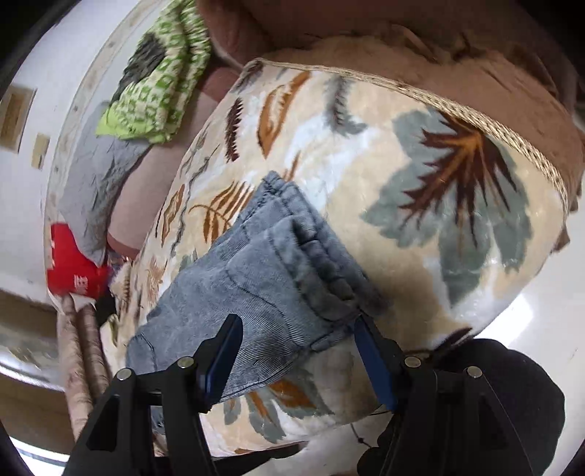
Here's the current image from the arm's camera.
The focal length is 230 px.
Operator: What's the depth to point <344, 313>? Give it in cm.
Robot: 14.4 centimeters
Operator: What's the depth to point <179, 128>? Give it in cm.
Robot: 53.5 centimeters
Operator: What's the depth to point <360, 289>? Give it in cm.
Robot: 14.6 centimeters
